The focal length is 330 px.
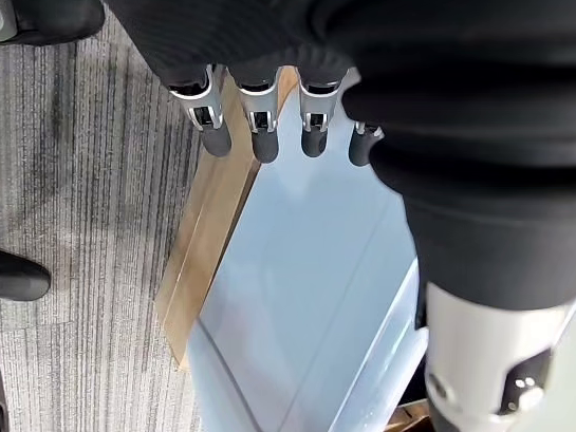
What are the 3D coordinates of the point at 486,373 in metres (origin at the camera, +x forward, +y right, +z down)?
(0.072, 0.043, 0.034)

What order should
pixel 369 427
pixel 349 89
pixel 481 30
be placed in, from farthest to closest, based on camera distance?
pixel 369 427, pixel 349 89, pixel 481 30

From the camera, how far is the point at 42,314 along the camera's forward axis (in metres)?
0.559

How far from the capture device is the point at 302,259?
0.307m

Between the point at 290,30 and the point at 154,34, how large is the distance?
1.28 inches

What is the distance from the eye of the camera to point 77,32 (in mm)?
454

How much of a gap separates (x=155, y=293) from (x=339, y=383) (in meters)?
0.510

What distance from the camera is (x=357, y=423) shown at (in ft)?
0.741

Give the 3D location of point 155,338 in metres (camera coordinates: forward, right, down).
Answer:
(0.686, -0.276, 0.257)

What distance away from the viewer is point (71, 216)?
1.755 ft

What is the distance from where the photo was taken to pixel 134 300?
634mm

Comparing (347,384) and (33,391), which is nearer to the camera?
(347,384)

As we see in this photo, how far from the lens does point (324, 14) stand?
0.187 feet

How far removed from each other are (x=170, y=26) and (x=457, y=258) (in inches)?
2.97

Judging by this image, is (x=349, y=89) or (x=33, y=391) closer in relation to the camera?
(x=349, y=89)

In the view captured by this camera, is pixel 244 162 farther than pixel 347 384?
Yes

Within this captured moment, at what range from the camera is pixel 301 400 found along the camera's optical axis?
0.265 m

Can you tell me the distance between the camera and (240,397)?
0.334 meters

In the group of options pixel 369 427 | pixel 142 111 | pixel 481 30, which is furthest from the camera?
pixel 142 111

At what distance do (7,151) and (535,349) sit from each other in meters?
0.618

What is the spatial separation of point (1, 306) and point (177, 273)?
0.272 m

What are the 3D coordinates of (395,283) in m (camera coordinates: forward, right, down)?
(0.225, 0.073, 0.046)

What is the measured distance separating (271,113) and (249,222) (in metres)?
0.248
